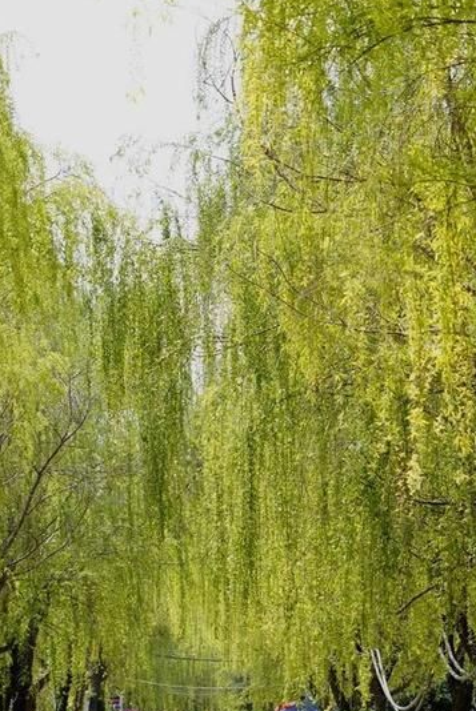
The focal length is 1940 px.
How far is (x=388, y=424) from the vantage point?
11.9m

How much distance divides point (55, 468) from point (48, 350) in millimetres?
2437

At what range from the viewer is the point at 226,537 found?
57.3ft

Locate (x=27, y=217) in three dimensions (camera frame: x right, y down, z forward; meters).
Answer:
(-1.82, -1.19, 16.80)

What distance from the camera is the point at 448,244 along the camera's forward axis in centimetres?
839

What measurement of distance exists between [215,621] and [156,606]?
3943mm

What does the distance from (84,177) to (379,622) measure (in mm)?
6868

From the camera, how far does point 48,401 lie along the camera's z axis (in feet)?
76.0

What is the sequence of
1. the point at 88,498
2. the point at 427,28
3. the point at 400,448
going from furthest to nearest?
the point at 88,498 → the point at 400,448 → the point at 427,28

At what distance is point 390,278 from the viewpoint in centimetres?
1056

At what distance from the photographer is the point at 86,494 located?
25777mm

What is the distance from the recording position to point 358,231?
10.8 m

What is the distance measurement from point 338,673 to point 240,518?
2164cm

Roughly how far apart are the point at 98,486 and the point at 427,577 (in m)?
10.1

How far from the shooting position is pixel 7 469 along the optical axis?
945 inches

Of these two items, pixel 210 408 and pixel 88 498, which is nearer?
pixel 210 408

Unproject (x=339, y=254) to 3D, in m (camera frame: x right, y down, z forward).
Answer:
(0.61, -0.60, 11.68)

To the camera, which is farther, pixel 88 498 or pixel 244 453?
pixel 88 498

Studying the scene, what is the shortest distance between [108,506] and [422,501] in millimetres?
11198

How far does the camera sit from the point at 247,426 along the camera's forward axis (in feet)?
54.4

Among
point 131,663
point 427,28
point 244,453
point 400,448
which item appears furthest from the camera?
point 131,663

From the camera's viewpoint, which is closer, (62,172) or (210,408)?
(210,408)

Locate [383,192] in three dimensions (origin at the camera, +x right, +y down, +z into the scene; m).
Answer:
(0.72, -0.80, 9.60)
